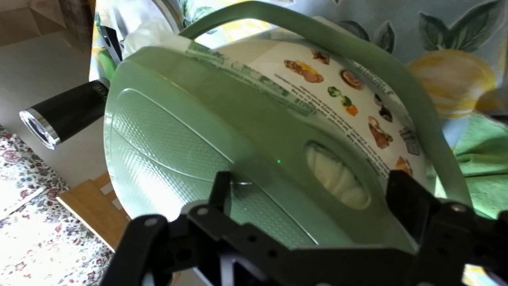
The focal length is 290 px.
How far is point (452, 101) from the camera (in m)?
0.26
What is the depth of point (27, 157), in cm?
129.8
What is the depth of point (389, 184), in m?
0.16
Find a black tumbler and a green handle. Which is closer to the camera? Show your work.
Black tumbler: pixel (62, 115), depth ≈ 59.3 cm
Green handle: pixel (346, 46), depth ≈ 21.2 cm
Compare the depths: 21.2 < 59.3
Closer to the camera: green handle
